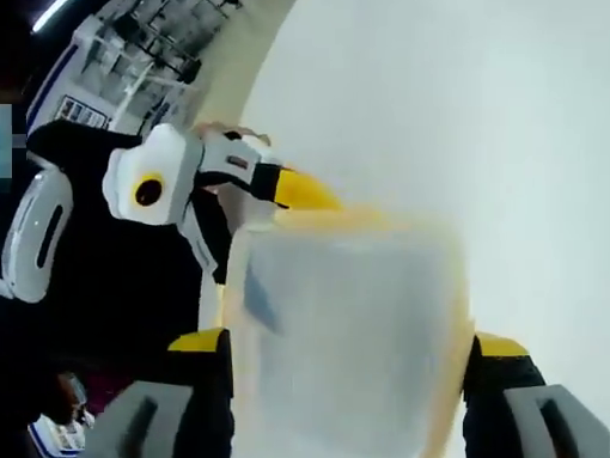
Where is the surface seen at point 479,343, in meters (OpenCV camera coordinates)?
(0.069, 0.049, 0.078)

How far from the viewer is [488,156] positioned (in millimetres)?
153

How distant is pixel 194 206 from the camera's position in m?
0.204

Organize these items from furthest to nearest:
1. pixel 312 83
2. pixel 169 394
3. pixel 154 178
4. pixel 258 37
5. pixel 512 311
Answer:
pixel 258 37, pixel 312 83, pixel 154 178, pixel 512 311, pixel 169 394

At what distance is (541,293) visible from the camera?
0.113 meters

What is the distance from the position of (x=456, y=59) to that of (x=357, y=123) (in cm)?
13.2

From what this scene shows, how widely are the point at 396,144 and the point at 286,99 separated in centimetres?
16.9

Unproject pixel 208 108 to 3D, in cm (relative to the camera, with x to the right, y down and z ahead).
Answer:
(-87.2, -102.3, 190.2)

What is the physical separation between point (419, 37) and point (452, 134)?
0.153m

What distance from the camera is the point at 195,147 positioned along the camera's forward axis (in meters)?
0.178

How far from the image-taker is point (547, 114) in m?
0.124

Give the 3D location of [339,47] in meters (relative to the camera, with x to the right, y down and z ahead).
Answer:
(0.035, -0.245, 0.274)

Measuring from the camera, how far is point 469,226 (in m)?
0.154

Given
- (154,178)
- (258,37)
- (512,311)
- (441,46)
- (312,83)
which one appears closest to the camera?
(512,311)

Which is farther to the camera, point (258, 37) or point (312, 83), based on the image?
point (258, 37)

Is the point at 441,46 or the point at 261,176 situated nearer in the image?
the point at 261,176

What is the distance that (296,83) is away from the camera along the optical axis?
295 millimetres

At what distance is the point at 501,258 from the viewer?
13.6 cm

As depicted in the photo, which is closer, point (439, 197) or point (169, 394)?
point (169, 394)

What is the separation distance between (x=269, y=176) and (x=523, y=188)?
187 mm

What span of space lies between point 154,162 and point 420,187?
0.206 metres

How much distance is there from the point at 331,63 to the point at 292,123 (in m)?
0.099

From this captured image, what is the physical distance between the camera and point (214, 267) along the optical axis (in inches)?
7.94
